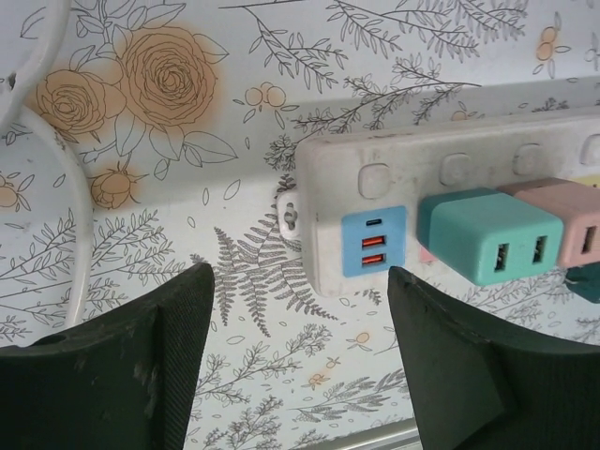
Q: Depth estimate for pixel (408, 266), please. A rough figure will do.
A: Looks like 19 centimetres.
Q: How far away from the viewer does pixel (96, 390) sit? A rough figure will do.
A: About 7 centimetres from the camera.
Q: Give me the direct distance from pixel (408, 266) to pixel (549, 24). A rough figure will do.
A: About 15 centimetres, straight-line.
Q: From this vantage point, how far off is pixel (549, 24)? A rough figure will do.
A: Depth: 19 centimetres.
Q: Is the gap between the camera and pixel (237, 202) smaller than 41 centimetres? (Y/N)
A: Y
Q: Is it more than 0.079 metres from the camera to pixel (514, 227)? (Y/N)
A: Y
